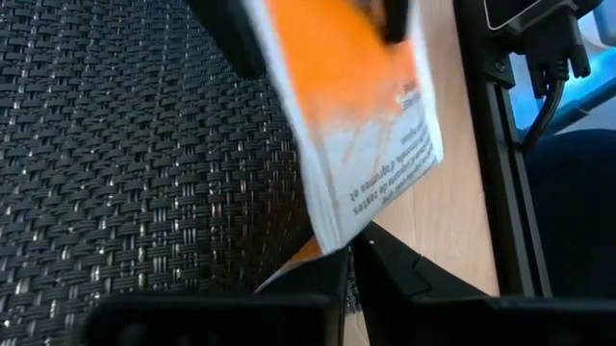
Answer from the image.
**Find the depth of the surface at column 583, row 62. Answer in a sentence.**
The depth is 146 millimeters.

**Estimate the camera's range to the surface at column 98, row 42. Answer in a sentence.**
It's about 95 millimeters away.

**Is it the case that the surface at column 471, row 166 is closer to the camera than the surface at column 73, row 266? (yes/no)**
No.

